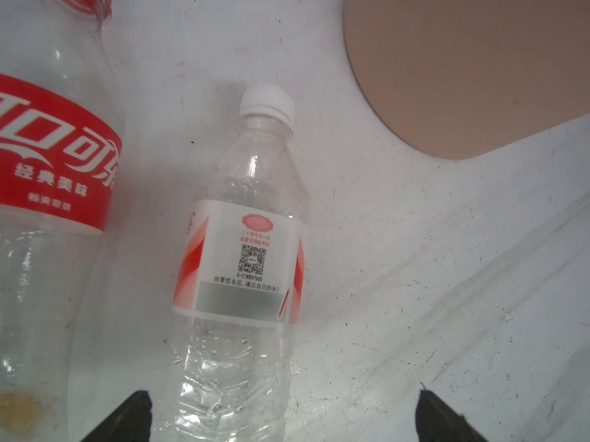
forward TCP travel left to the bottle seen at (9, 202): 3.5 cm
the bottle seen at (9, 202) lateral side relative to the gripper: left
